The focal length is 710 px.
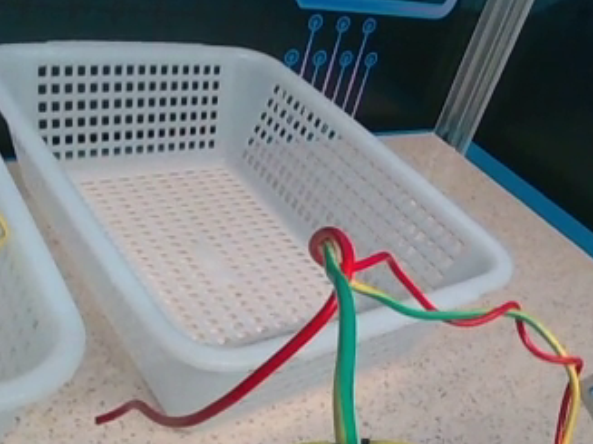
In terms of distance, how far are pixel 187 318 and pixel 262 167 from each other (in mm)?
201

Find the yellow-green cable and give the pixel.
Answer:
[345,374]

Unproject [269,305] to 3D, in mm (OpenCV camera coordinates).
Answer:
(-20, 62, 524)

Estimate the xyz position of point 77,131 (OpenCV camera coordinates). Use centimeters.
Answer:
(-17.9, -7.4, 58.9)

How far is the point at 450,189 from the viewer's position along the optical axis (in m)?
0.775

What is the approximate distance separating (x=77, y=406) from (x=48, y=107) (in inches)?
10.11

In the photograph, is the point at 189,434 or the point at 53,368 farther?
the point at 189,434

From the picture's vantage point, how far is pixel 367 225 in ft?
1.831

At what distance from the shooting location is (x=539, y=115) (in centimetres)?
84.2

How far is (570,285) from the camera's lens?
67.2 cm

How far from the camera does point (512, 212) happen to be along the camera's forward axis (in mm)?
764

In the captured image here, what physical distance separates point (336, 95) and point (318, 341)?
0.475 m

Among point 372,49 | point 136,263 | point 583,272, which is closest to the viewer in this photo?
point 136,263

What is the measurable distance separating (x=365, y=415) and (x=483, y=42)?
0.559 meters

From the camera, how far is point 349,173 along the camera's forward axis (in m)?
0.575

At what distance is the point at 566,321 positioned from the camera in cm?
61.7

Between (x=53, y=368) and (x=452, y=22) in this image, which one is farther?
(x=452, y=22)

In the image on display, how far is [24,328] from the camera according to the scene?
13.39 inches
